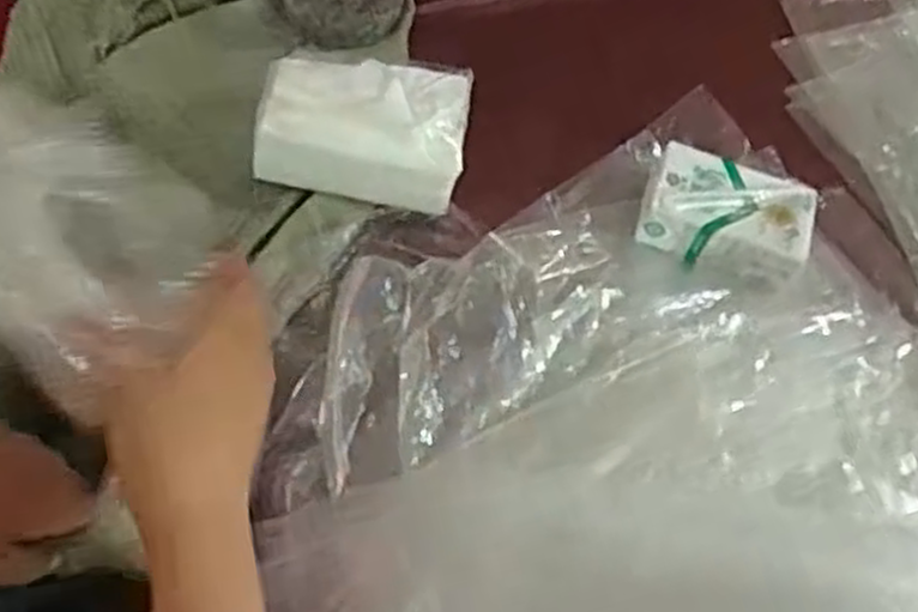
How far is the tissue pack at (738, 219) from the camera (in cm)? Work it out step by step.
Edges: (644, 193), (811, 248)
True span ≈ 12.2 cm
Span in pixels = √((811 − 644)² + (248 − 193)²) = 176 px
Focal length ≈ 950 px
Depth = focal length × true span ÷ span in pixels = 950 × 12.2 ÷ 176 = 65.9 cm
